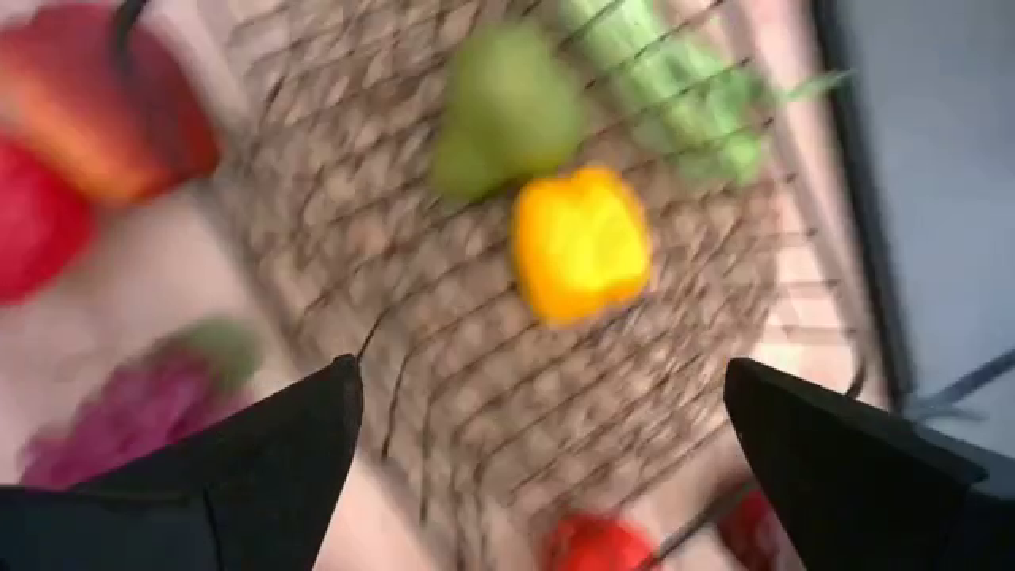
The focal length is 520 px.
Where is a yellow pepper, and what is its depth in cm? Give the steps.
Position in the image: (579, 232)
Endpoints: (564, 177), (597, 313)
Size in the image = sqrt((597 - 564)^2 + (313 - 177)^2) = 140 px
Physical size: about 7.2 cm
Distance from the camera = focal length * physical size / size in the image = 520 * 7.2 / 140 = 26.7 cm
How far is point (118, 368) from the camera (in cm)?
27.4
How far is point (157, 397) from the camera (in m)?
0.252
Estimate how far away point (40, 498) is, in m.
0.039
